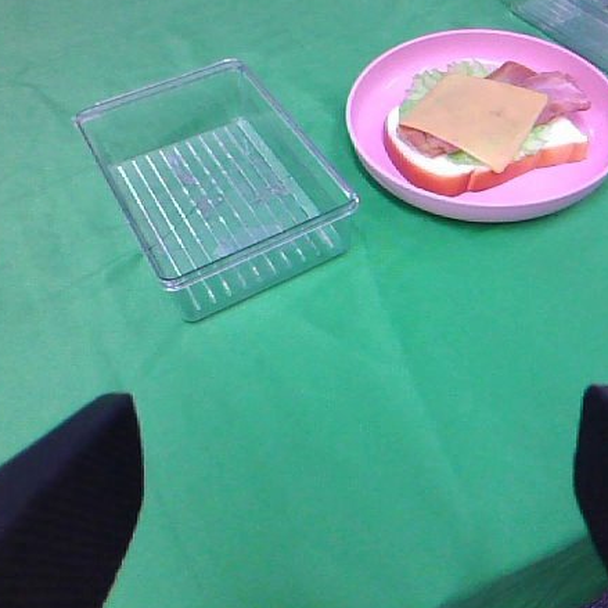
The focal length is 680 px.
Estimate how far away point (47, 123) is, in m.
0.567
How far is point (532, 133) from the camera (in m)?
0.506
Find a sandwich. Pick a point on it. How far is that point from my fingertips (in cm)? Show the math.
Where the fingertips would meet: pixel (355, 437), depth ≈ 12.1 cm
Sandwich: pixel (474, 125), depth ≈ 50.6 cm
Ahead = object depth − fingertip depth = 50.6 − 12.1 = 38.5 cm
Right of the fingertips ≈ 8.8 cm
Down from the fingertips ≈ -13.0 cm
Distance = √(ahead² + right² + down²) = √(38.5² + 8.8² + (-13.0)²) = 41.6 cm
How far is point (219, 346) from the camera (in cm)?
42.2
